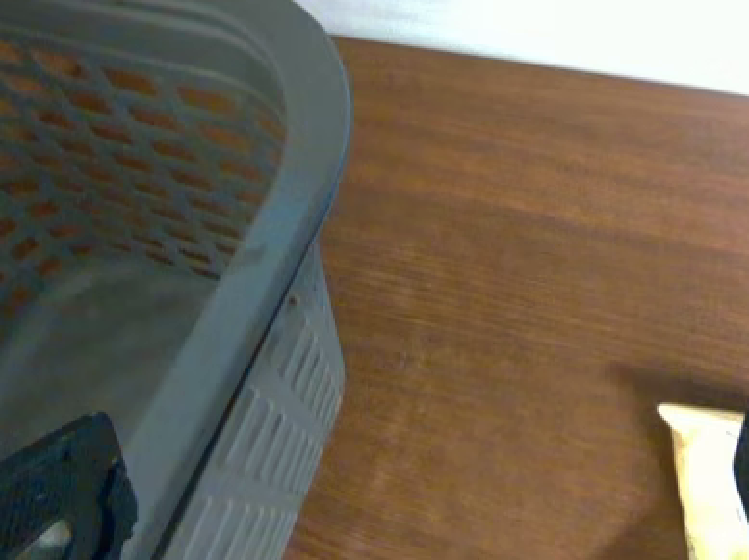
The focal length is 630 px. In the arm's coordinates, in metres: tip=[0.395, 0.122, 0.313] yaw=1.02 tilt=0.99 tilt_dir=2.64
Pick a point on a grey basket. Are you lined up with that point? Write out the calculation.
Grey basket: pixel (81, 104)
Where the gripper would land, going straight down: (470, 549)
Error right in the picture ≈ -0.172 m
Error up in the picture ≈ 0.173 m
Picture right, in the arm's axes = (cos(yaw), sin(yaw)) = (cos(1.02), sin(1.02)) = (0.523, 0.852)
Picture up, in the arm's axes = (-sin(yaw), cos(yaw)) = (-0.852, 0.523)
Move = error right × picture right + error up × picture up = -0.172 × (0.523, 0.852) + 0.173 × (-0.852, 0.523) = (-0.237, -0.056) m
Target = tip + move = (0.395, 0.122) + (-0.237, -0.056) = (0.158, 0.066) m
Distance to move = √((-0.237)² + (-0.056)²) = 0.244 m
Lined up (within 0.02 m)? 0.244 ≥ 0.02, so no
